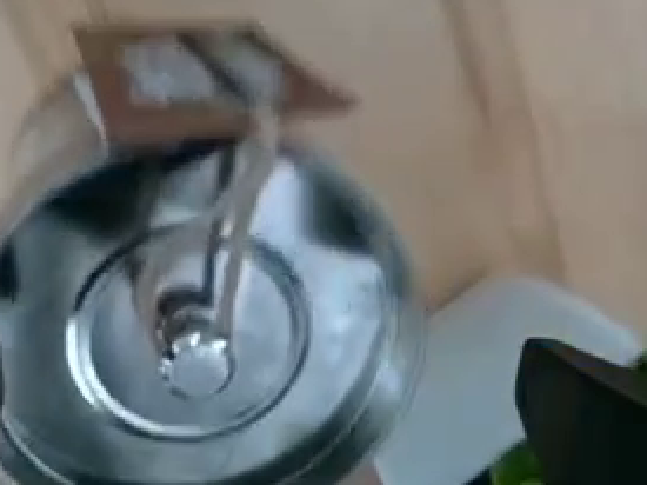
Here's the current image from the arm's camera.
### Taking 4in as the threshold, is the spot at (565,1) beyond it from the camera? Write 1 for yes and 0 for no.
1

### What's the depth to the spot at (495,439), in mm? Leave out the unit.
178

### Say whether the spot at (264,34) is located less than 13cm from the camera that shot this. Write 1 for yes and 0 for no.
0

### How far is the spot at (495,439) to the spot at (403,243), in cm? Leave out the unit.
6.3

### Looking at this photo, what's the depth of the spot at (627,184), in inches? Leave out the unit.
9.1

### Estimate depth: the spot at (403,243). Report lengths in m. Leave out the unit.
0.221

